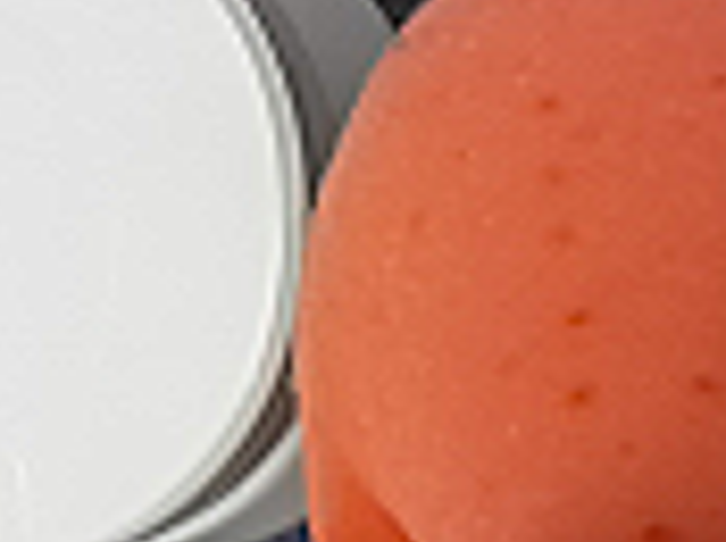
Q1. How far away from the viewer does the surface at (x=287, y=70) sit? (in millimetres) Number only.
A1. 253

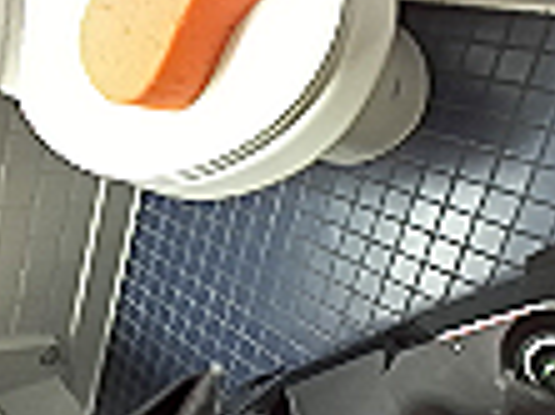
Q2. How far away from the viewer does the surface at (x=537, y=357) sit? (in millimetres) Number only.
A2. 396

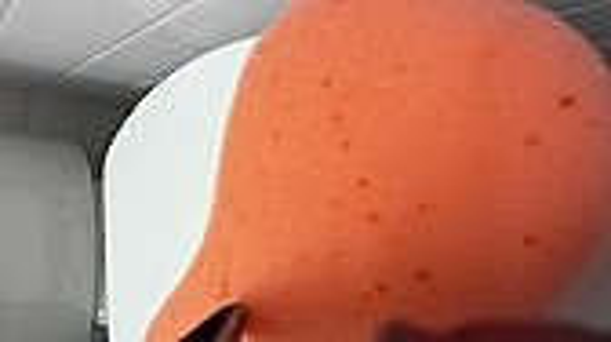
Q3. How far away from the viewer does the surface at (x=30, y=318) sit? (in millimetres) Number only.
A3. 325

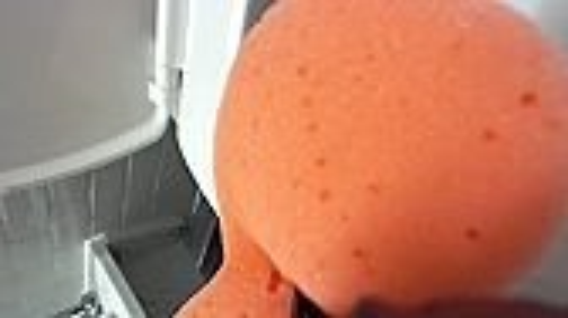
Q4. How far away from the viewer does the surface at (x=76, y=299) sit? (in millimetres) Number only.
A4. 872

